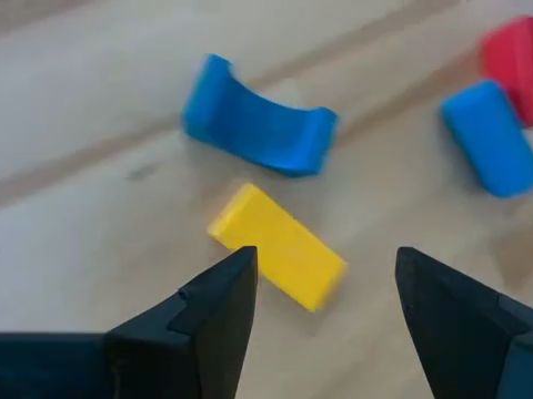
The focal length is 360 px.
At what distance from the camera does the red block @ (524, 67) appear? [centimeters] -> Approximately 20.2 centimeters.
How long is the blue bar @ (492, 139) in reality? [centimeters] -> Maybe 6.8 centimeters.
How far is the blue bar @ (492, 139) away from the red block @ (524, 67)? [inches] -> About 1.8 inches apart.
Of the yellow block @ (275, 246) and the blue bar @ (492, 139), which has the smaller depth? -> The yellow block is in front.
